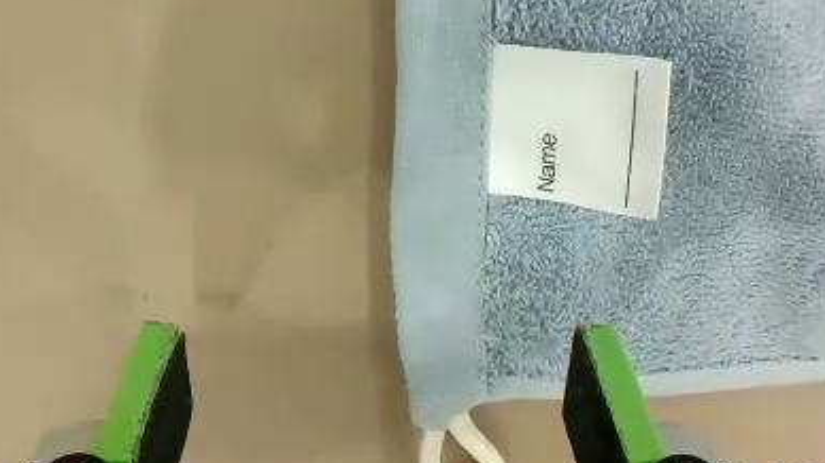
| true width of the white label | 0.035 m. |
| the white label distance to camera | 0.145 m. |
